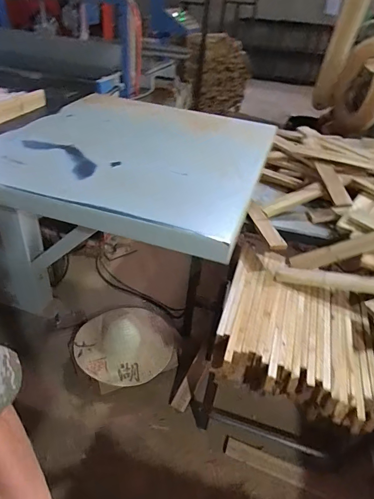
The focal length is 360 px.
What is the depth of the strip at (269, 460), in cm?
129.3
